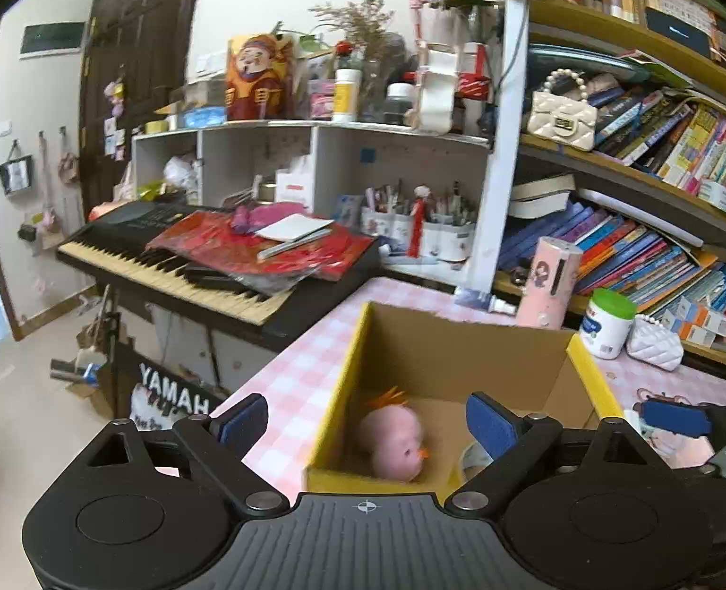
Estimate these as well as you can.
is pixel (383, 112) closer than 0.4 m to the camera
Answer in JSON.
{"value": false}
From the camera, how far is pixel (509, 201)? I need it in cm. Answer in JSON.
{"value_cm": 61.0}
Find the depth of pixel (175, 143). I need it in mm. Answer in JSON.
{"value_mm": 1082}
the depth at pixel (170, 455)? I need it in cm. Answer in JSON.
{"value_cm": 7.8}
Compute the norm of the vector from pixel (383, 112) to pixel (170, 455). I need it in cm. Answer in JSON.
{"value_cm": 79.8}
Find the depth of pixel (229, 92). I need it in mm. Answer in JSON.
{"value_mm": 718}
